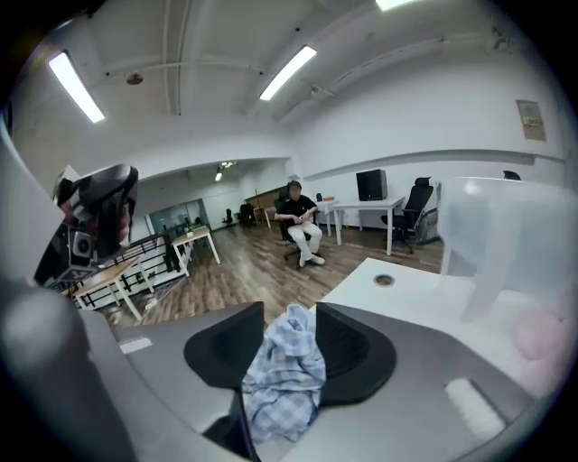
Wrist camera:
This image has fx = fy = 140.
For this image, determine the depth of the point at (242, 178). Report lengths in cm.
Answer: 619.4 centimetres
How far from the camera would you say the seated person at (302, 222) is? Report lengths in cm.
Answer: 211.1 centimetres
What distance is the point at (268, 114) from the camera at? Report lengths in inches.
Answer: 118.5 inches
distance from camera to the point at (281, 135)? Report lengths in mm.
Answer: 3355 millimetres
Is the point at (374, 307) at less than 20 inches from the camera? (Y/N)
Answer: Y
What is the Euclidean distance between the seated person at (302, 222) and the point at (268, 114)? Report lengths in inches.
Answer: 132.0 inches
